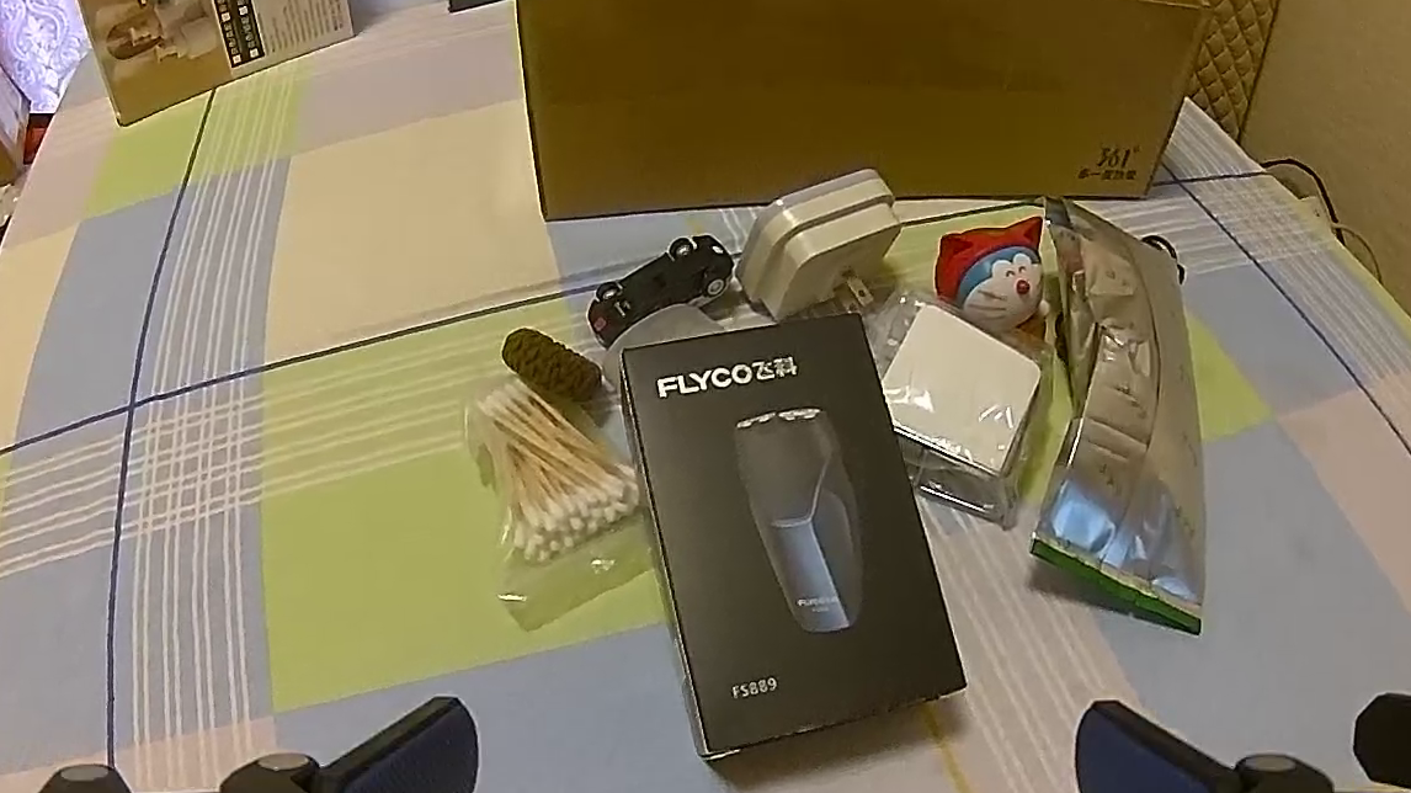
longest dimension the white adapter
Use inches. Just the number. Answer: 2.9
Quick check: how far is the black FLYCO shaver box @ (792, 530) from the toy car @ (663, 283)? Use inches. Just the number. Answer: 6.7
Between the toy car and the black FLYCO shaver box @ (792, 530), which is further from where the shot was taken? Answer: toy car
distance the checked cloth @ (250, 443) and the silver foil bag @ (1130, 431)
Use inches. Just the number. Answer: 14.0
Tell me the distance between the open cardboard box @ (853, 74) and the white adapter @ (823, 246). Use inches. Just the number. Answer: 3.9
